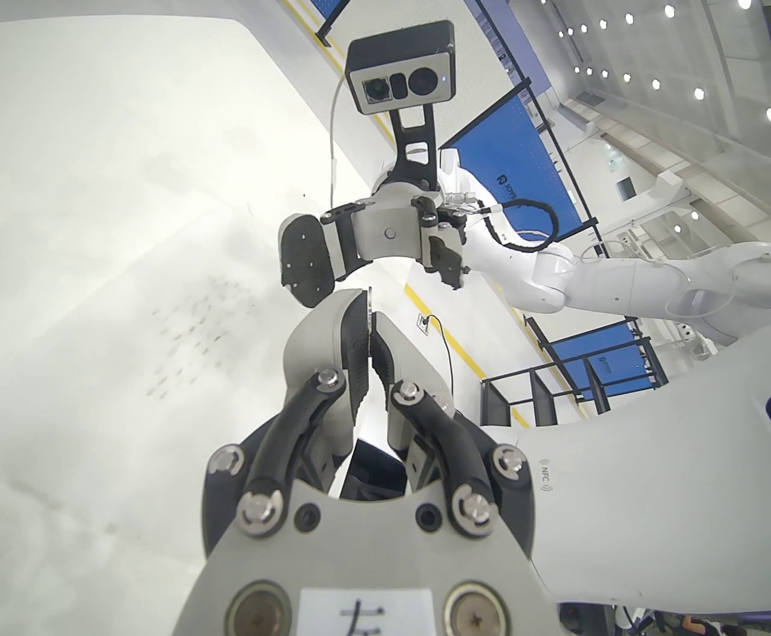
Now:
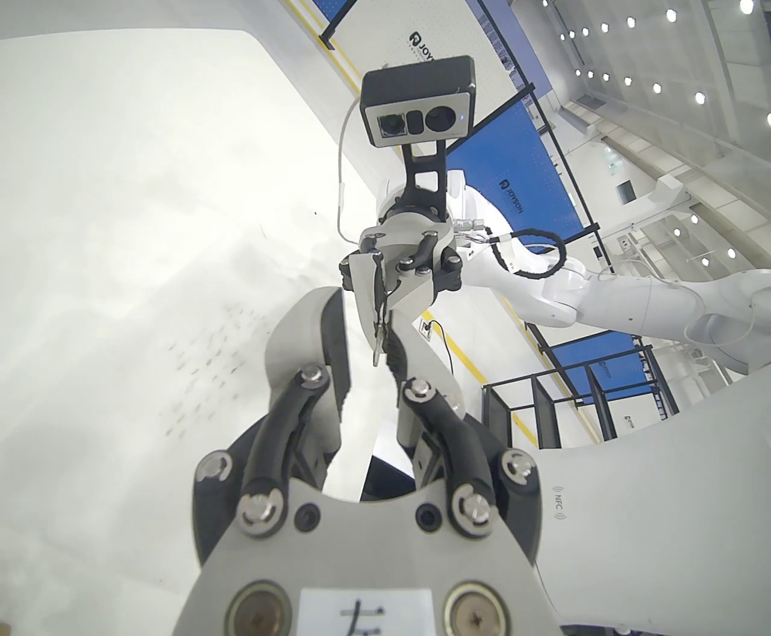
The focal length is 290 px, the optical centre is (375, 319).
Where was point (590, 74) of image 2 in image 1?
[589, 71]
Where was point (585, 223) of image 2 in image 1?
[584, 219]
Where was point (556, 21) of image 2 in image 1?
[554, 19]
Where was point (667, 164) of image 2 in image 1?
[666, 160]
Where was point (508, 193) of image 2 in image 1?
[505, 188]
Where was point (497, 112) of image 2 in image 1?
[494, 107]
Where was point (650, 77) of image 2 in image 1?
[649, 74]
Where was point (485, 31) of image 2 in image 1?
[482, 29]
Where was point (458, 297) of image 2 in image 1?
[457, 295]
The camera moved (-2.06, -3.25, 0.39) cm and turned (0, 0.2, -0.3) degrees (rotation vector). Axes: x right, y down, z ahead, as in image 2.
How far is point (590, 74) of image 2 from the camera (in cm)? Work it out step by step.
In image 1: (589, 71)
Lens distortion: too large to triangulate
Depth by eye ≈ 506.6 cm
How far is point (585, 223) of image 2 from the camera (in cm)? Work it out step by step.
In image 1: (584, 219)
Lens distortion: too large to triangulate
Depth by eye ≈ 289.0 cm
